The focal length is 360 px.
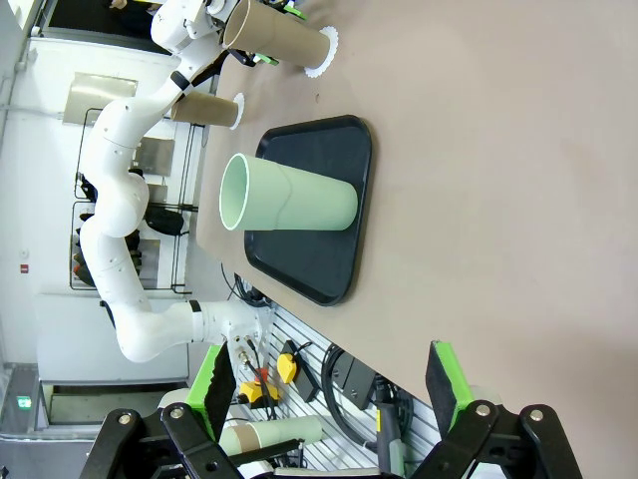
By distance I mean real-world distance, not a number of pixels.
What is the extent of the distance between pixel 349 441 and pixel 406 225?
504 mm

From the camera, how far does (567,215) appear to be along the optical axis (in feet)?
0.813

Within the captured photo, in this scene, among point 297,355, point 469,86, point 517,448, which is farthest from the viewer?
point 297,355

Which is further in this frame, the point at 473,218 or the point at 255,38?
the point at 255,38

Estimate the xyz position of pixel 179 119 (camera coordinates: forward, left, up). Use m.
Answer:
(0.780, 0.333, 0.311)

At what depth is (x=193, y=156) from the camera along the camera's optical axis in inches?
159.31

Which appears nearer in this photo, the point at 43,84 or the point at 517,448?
the point at 517,448

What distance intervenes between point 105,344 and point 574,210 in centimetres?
496.5

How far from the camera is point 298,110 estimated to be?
60.2cm

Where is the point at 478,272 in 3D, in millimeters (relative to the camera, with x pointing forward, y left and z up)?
(321, -150, -22)

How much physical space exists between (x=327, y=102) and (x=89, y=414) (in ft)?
18.581

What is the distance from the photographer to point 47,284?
3.431m

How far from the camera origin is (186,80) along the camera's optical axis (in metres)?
0.647

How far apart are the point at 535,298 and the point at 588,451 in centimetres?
14.7

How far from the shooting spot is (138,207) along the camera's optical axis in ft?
2.121

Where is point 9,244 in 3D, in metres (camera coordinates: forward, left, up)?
(3.071, 3.589, 0.060)

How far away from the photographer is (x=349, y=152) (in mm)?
484

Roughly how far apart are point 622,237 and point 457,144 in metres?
0.190

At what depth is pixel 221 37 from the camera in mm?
604

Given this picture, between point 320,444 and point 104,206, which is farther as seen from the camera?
point 320,444

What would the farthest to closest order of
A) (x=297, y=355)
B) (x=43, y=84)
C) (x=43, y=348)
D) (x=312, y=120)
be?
1. (x=43, y=348)
2. (x=43, y=84)
3. (x=297, y=355)
4. (x=312, y=120)

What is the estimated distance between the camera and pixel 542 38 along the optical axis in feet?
0.821

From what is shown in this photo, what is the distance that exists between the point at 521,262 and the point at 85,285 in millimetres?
4584
